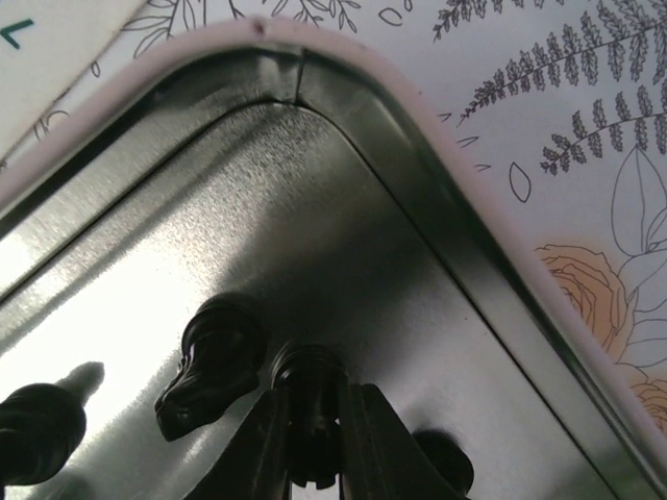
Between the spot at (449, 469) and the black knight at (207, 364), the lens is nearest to the black knight at (207, 364).
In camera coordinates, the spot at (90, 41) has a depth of 9 centimeters.
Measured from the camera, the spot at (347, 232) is 10 centimeters away.
